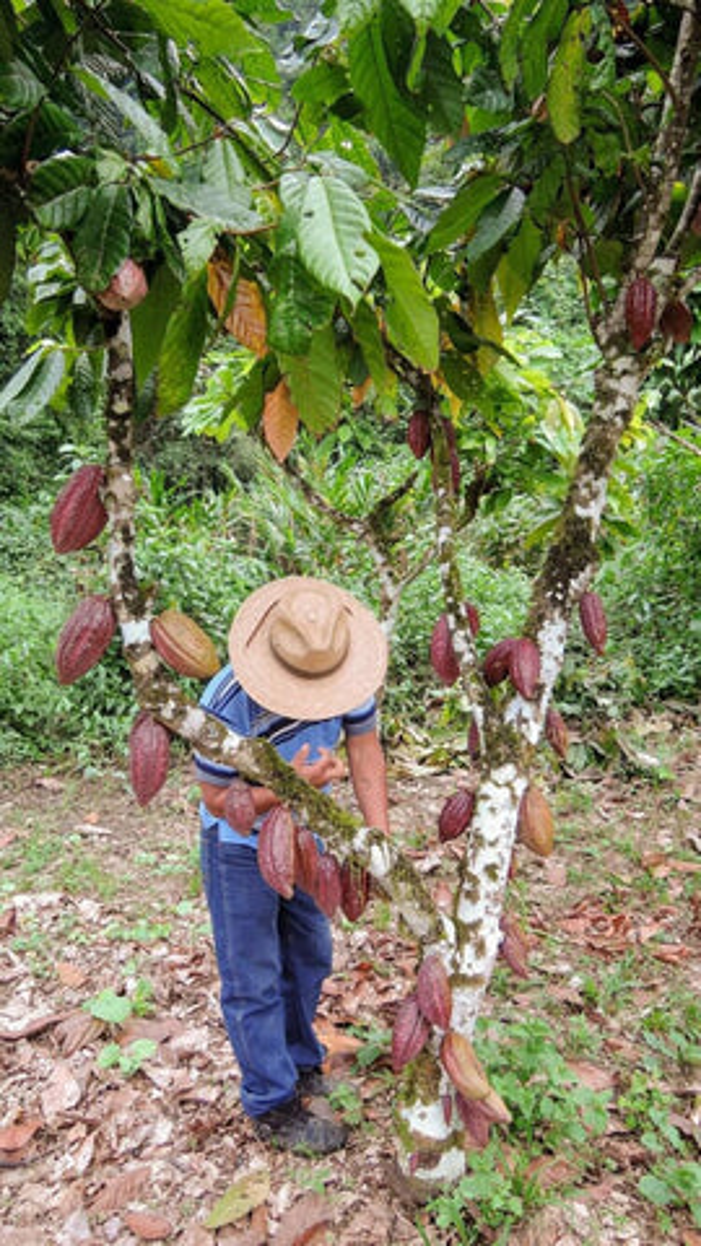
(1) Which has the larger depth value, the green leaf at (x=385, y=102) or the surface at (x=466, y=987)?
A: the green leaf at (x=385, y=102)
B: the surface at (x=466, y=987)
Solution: B: the surface at (x=466, y=987)
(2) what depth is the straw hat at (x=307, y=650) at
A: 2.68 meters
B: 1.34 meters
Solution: A: 2.68 meters
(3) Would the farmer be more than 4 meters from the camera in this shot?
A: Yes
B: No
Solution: B: No
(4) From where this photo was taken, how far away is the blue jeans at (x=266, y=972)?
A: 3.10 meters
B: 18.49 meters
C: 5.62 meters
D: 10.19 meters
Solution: A: 3.10 meters
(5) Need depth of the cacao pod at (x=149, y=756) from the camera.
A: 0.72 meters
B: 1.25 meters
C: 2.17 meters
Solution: C: 2.17 meters
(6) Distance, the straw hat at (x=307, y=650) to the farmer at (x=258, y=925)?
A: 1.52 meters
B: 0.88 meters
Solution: B: 0.88 meters
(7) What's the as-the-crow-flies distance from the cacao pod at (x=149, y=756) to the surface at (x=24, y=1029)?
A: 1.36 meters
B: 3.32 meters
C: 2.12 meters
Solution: C: 2.12 meters
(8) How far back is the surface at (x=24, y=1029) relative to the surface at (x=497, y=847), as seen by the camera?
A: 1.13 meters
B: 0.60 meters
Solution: A: 1.13 meters
